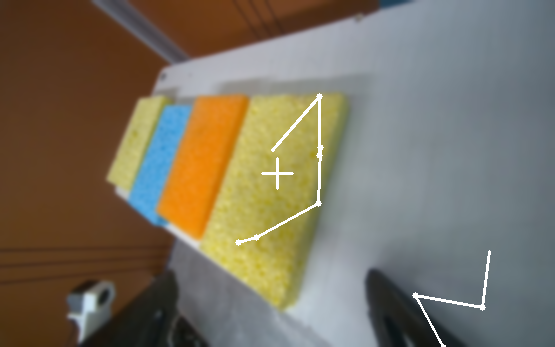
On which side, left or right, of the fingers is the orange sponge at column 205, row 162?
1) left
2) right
1)
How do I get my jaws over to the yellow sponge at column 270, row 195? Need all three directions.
0 centimeters to the right, 2 centimeters up, 4 centimeters forward
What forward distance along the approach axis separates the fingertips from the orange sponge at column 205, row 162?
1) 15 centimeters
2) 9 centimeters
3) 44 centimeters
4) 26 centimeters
2)
